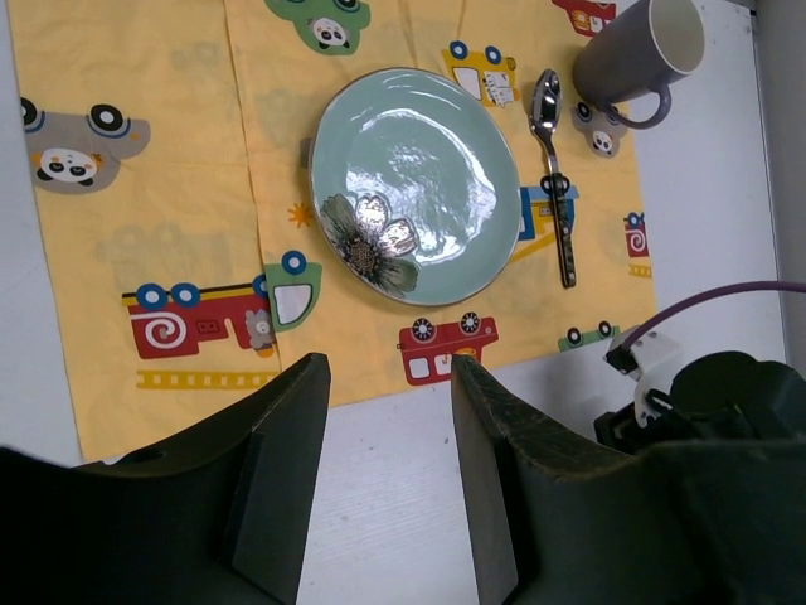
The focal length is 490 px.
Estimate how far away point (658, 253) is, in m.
0.568
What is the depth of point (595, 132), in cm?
52.8
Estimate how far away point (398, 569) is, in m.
0.400
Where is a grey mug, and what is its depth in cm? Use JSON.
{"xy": [650, 47], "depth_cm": 43.2}
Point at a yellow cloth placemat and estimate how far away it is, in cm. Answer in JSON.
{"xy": [292, 59], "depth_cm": 37.6}
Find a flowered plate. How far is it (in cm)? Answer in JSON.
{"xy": [416, 188], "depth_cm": 41.5}
